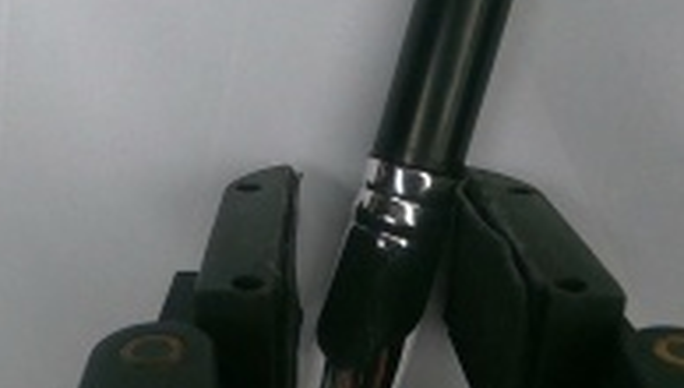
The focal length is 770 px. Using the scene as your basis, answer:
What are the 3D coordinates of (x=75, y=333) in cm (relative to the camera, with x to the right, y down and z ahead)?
(-3.9, 2.0, 11.1)

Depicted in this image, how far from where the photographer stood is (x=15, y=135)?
106 mm

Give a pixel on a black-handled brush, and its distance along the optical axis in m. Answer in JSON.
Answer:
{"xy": [460, 12], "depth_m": 0.087}

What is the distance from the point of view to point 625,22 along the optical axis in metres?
0.11

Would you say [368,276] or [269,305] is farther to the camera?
[368,276]

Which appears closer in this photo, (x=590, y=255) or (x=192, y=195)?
(x=590, y=255)

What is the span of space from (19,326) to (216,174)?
1.46 inches

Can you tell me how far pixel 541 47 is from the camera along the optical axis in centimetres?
10.6

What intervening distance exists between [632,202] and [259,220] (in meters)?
0.06

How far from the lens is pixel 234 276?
7.1cm

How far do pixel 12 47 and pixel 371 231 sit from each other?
0.185 ft

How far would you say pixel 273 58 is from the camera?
0.347 ft

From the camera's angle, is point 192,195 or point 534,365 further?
point 192,195

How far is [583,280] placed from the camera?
0.07 m

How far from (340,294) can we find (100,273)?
38 millimetres

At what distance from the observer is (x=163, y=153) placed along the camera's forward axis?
107 millimetres

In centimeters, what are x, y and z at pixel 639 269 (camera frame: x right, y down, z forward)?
(4.3, 1.1, 11.1)

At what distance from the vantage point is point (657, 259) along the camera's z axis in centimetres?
11.1
